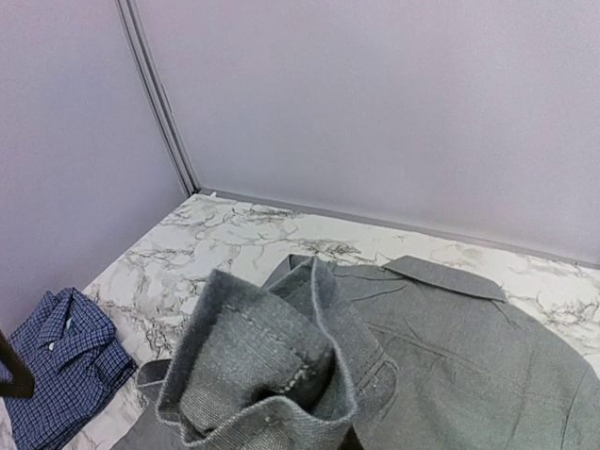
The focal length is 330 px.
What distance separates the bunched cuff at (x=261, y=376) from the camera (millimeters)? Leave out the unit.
71
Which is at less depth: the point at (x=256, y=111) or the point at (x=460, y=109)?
point at (x=460, y=109)
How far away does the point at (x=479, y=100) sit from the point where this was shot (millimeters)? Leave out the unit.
336
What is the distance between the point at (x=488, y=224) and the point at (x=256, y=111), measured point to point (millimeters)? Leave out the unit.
421
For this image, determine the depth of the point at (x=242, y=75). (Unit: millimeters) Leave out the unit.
507
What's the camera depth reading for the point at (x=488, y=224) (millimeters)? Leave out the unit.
426
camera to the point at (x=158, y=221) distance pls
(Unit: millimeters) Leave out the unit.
729
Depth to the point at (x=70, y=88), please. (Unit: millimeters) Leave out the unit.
479
